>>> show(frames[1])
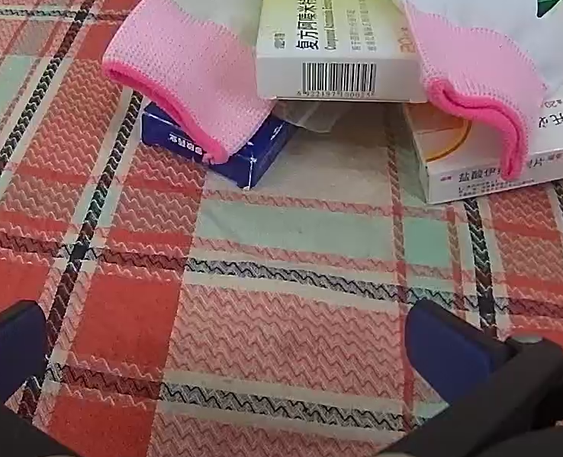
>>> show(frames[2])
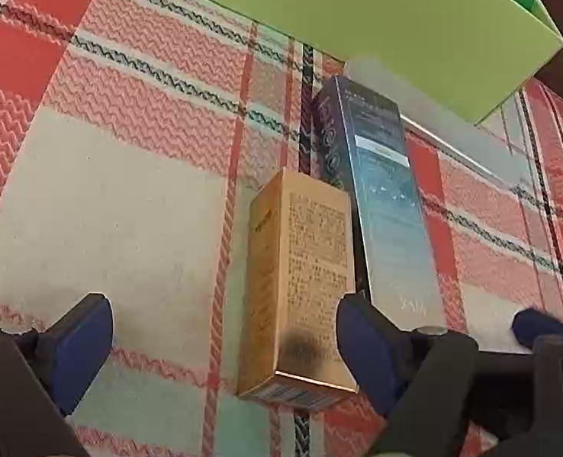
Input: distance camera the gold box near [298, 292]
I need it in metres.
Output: It's roughly 0.18 m from the lens.
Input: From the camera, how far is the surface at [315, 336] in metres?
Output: Around 0.17 m.
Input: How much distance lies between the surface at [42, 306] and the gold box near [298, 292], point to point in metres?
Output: Estimated: 0.08 m.
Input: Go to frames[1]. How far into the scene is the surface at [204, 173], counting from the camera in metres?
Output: 0.24 m, roughly.
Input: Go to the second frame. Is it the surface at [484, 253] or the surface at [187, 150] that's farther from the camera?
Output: The surface at [484, 253] is the more distant one.
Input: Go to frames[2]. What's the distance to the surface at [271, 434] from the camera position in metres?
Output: 0.17 m.
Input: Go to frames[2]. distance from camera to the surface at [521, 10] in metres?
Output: Roughly 0.27 m.
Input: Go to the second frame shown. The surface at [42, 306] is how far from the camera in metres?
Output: 0.16 m, roughly.
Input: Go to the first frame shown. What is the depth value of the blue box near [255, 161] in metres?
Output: I'd estimate 0.22 m.
